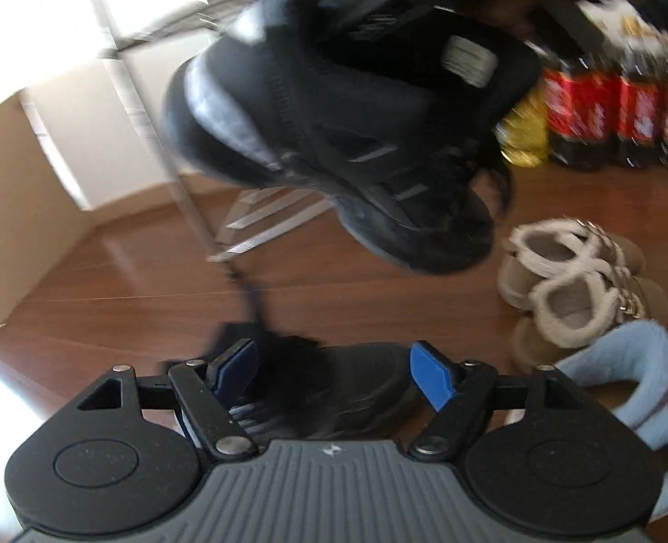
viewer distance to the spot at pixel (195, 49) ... 66 centimetres
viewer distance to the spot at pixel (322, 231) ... 67 centimetres
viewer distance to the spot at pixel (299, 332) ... 50 centimetres
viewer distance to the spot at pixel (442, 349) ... 41 centimetres
